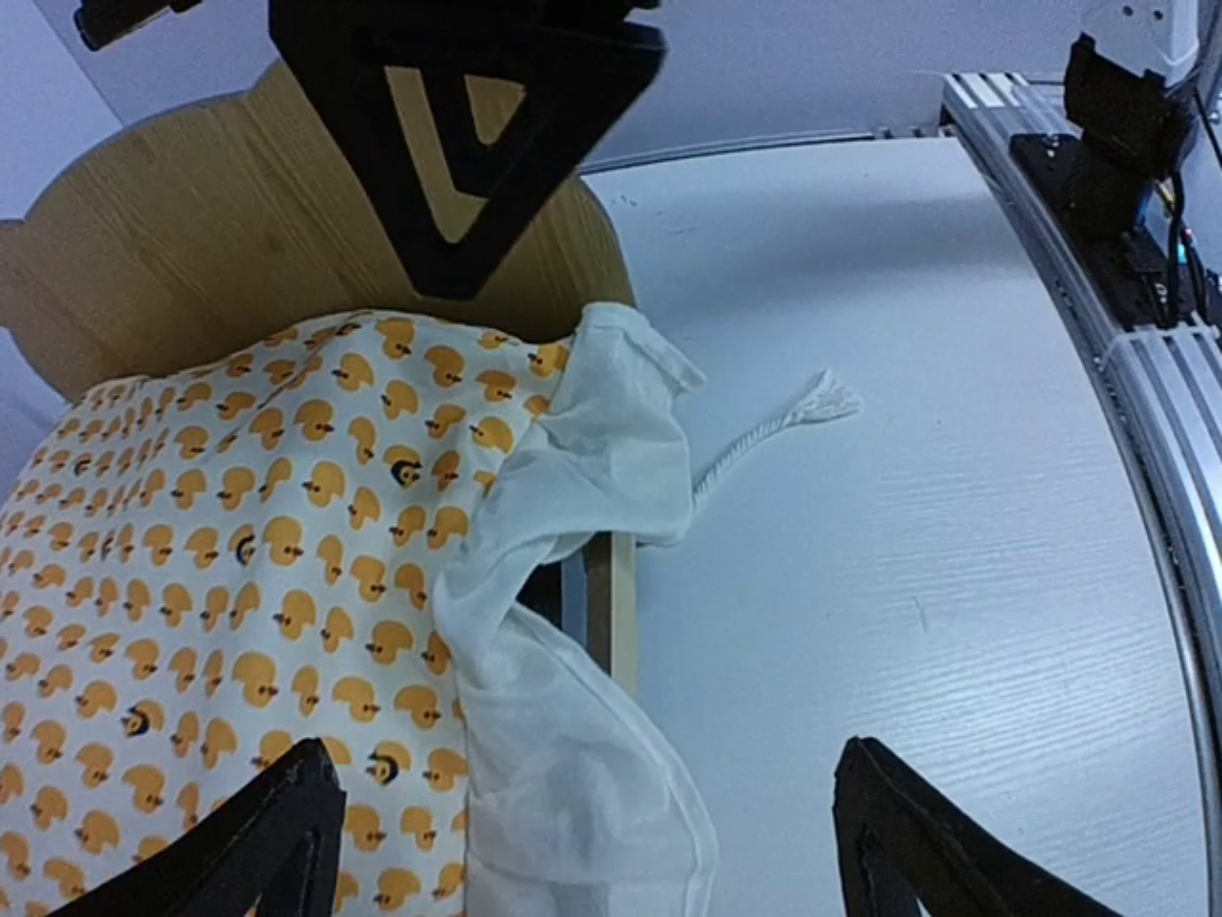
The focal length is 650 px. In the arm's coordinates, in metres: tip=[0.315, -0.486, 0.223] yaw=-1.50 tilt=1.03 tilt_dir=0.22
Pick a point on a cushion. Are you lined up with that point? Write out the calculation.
Cushion: pixel (230, 554)
Spot straight below the gripper: (674, 800)
Offset right in the picture ≈ -0.136 m
Offset up in the picture ≈ 0.068 m
Picture right, in the arm's axes = (cos(yaw), sin(yaw)) = (cos(-1.50), sin(-1.50)) = (0.071, -0.997)
Picture up, in the arm's axes = (-sin(yaw), cos(yaw)) = (0.997, 0.071)
Move = offset right × picture right + offset up × picture up = -0.136 × (0.071, -0.997) + 0.068 × (0.997, 0.071) = (0.058, 0.140) m
Goal = tip + move = (0.315, -0.486) + (0.058, 0.140) = (0.373, -0.346) m
Distance to move = √(0.058² + 0.140²) = 0.152 m
Lined up (within 0.02 m)? 0.152 ≥ 0.02, so no
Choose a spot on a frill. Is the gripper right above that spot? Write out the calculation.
Frill: pixel (573, 476)
Spot straight below the gripper: (674, 800)
Offset right in the picture ≈ -0.027 m
Offset up in the picture ≈ 0.106 m
Picture right, in the arm's axes = (cos(yaw), sin(yaw)) = (cos(-1.50), sin(-1.50)) = (0.071, -0.997)
Picture up, in the arm's axes = (-sin(yaw), cos(yaw)) = (0.997, 0.071)
Move = offset right × picture right + offset up × picture up = -0.027 × (0.071, -0.997) + 0.106 × (0.997, 0.071) = (0.104, 0.034) m
Goal = tip + move = (0.315, -0.486) + (0.104, 0.034) = (0.419, -0.452) m
Distance to move = √(0.104² + 0.034²) = 0.109 m
Lined up (within 0.02 m)? 0.109 ≥ 0.02, so no
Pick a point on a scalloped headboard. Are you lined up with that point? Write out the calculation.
Scalloped headboard: pixel (191, 249)
Spot straight below the gripper: (674, 800)
Offset right in the picture ≈ -0.194 m
Offset up in the picture ≈ 0.207 m
Picture right, in the arm's axes = (cos(yaw), sin(yaw)) = (cos(-1.50), sin(-1.50)) = (0.071, -0.997)
Picture up, in the arm's axes = (-sin(yaw), cos(yaw)) = (0.997, 0.071)
Move = offset right × picture right + offset up × picture up = -0.194 × (0.071, -0.997) + 0.207 × (0.997, 0.071) = (0.193, 0.208) m
Goal = tip + move = (0.315, -0.486) + (0.193, 0.208) = (0.508, -0.278) m
Distance to move = √(0.193² + 0.208²) = 0.284 m
Lined up (within 0.02 m)? 0.284 ≥ 0.02, so no
